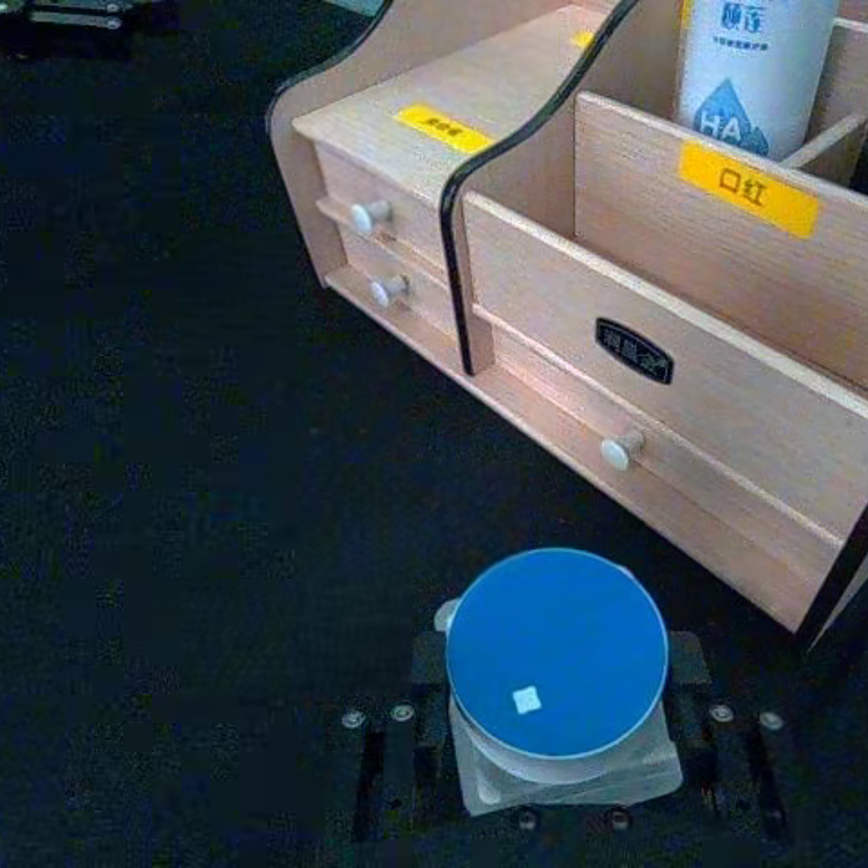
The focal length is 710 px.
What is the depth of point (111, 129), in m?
0.489
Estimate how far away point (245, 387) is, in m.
0.317
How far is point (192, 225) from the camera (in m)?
0.404
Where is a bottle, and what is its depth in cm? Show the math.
Position in the image: (754, 53)
Endpoints: (682, 73), (817, 81)
Span in pixels = sqrt((817 - 682)^2 + (81 - 73)^2) = 135 px
Actual span: about 4.2 cm
Distance = focal length * actual span / span in pixels = 710 * 4.2 / 135 = 22.1 cm
